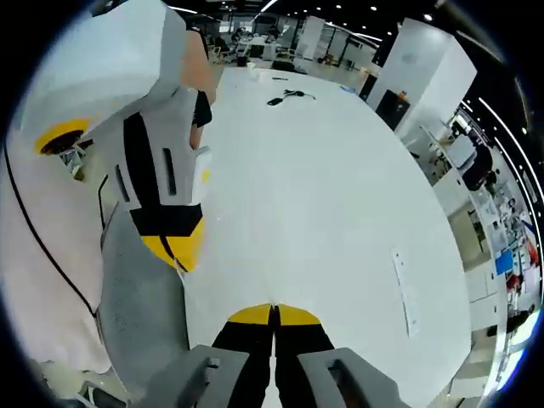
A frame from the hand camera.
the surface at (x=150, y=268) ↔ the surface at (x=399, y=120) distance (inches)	115.3
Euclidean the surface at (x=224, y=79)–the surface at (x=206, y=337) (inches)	52.5
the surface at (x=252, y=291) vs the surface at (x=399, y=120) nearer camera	surface at (x=252, y=291)
